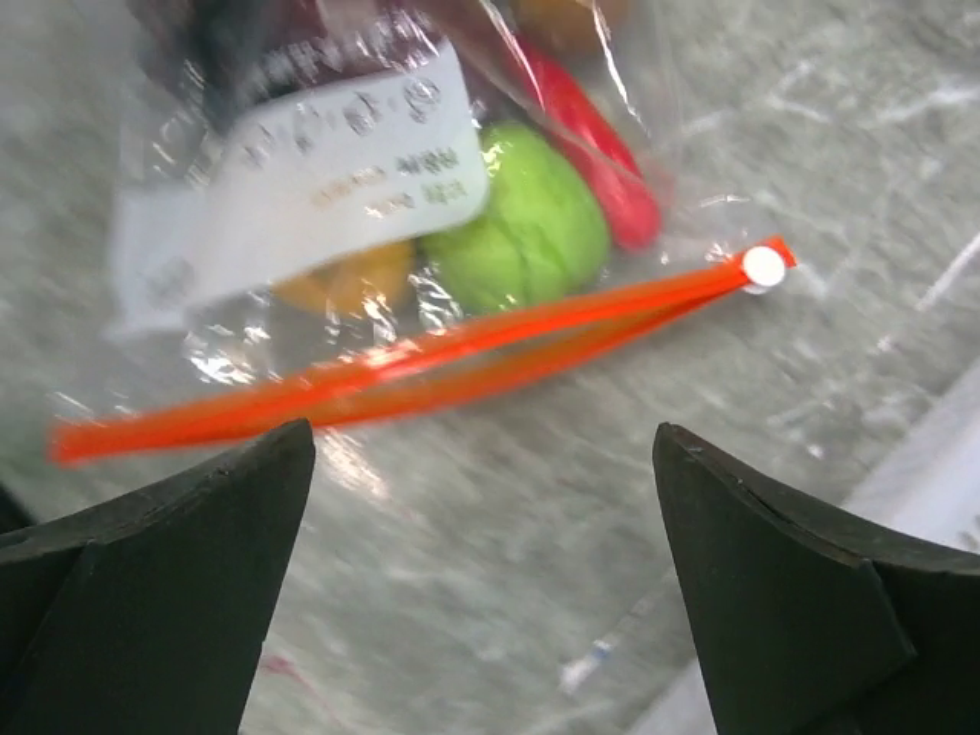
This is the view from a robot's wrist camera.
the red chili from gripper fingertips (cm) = 13.7
